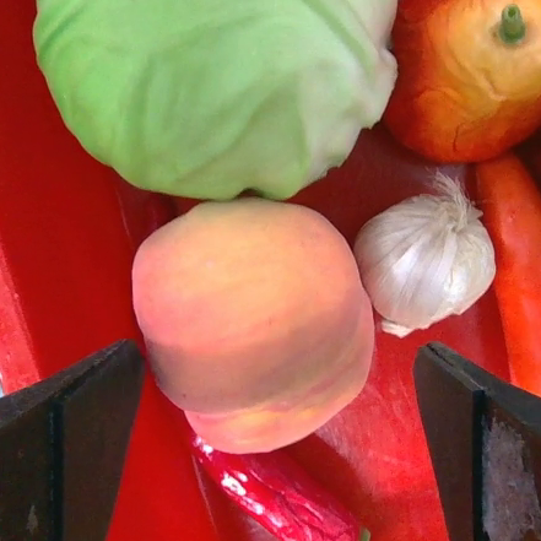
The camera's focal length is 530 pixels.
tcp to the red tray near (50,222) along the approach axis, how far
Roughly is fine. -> Around 4cm forward.
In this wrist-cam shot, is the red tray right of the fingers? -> no
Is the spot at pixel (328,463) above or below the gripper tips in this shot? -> The spot at pixel (328,463) appears below the gripper tips in the shot.
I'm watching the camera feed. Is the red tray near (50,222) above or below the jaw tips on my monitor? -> The red tray near (50,222) appears above the jaw tips in the picture.
